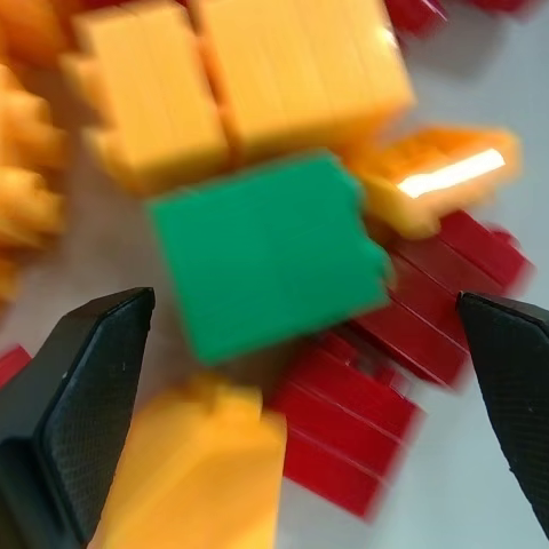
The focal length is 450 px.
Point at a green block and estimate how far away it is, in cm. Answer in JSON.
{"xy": [273, 260], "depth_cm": 8.5}
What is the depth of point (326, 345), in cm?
10.4
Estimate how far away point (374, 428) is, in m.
0.10
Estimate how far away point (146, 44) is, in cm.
8.2
